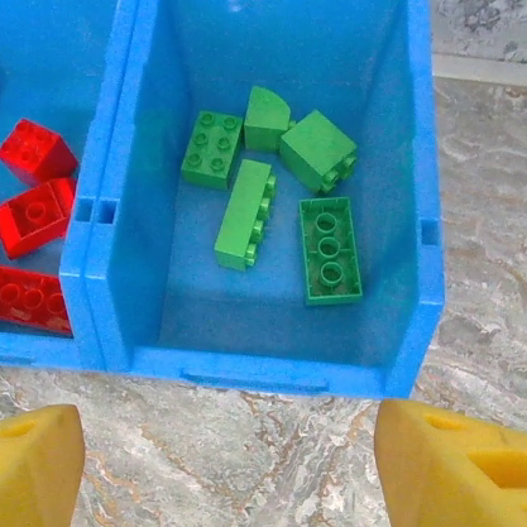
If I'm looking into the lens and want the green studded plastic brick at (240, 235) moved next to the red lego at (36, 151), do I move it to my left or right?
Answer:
right
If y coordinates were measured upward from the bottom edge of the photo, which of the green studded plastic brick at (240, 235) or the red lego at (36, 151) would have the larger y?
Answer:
the red lego
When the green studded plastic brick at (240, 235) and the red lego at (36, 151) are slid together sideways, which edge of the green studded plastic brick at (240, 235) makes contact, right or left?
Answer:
left
